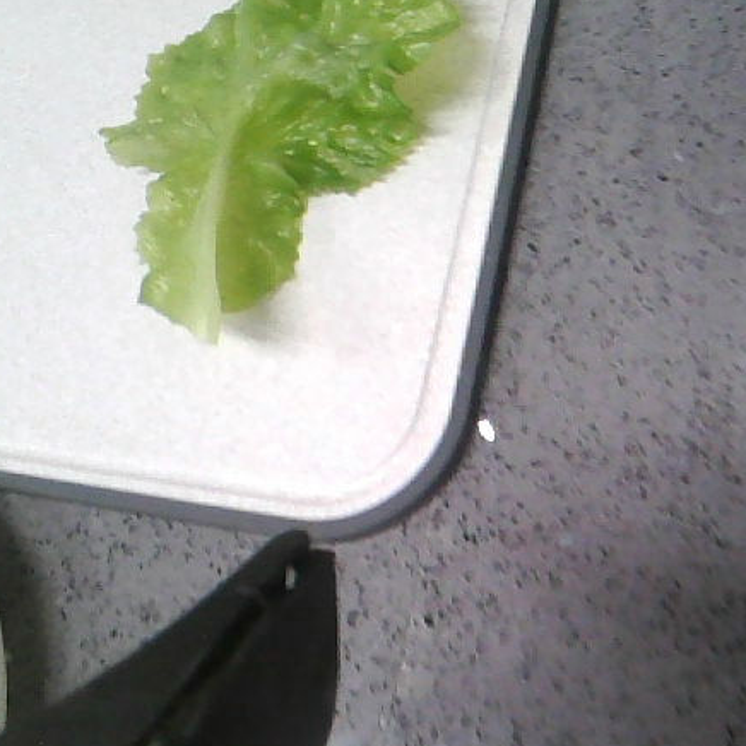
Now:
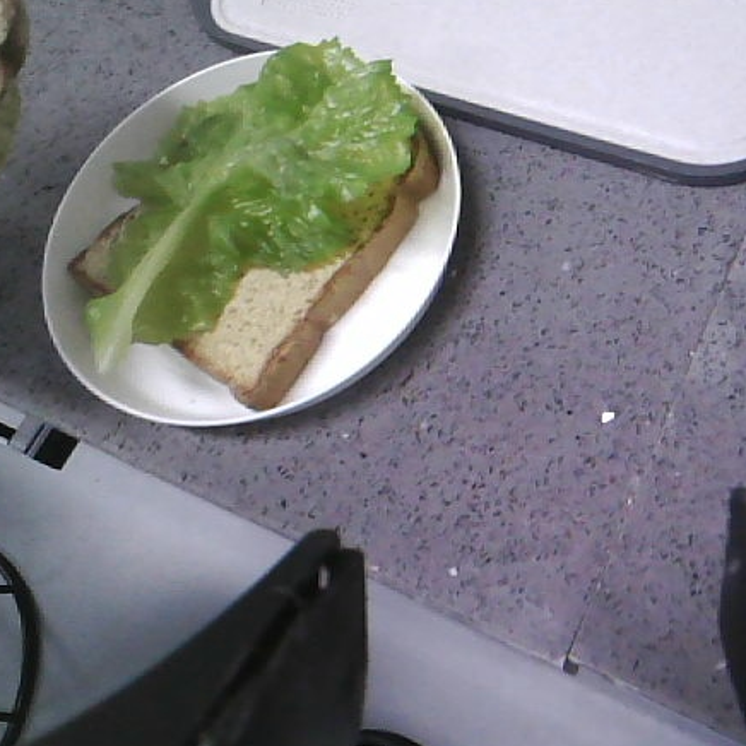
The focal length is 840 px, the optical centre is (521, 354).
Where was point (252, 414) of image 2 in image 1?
out of view
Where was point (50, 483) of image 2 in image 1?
out of view
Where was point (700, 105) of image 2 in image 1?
[317, 423]
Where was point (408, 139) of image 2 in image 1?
out of view
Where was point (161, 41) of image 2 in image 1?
out of view
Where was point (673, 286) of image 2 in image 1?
hidden
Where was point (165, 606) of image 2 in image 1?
out of view
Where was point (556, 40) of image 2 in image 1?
[118, 353]
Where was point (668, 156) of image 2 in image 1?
[282, 516]
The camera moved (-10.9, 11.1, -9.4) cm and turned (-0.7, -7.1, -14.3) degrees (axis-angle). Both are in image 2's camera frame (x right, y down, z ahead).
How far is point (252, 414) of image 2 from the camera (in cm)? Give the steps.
In image 1: out of view, so can't triangulate
Estimated depth ~ 32.1 cm
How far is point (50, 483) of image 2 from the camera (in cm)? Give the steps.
In image 1: out of view, so can't triangulate
Estimated depth ~ 133.9 cm
